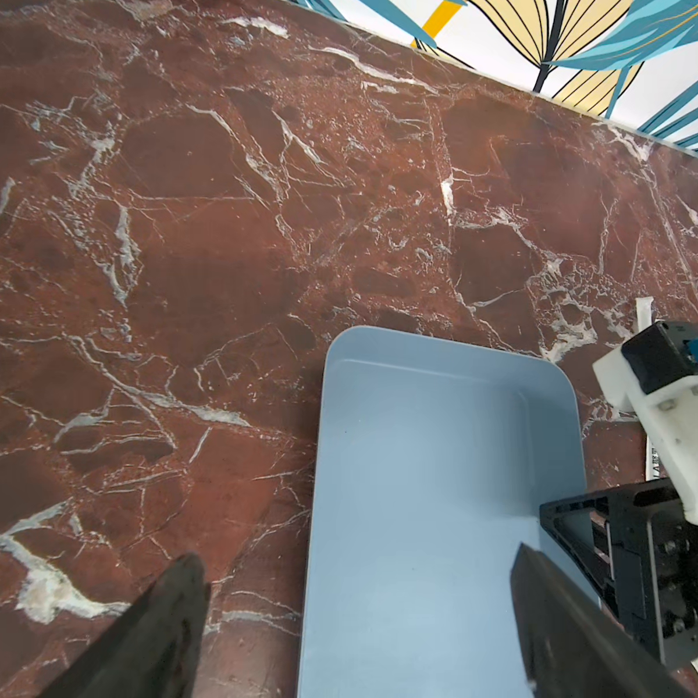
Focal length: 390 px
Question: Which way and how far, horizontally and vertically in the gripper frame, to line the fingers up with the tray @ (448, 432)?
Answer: Shift 64 mm right and 91 mm down.

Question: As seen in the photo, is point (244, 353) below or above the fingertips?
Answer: Point (244, 353) appears above the fingertips in the photo.

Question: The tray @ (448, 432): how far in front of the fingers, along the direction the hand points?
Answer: 163 mm or so.

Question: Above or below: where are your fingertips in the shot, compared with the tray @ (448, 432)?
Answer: The fingertips appear below the tray @ (448, 432) in the shot.

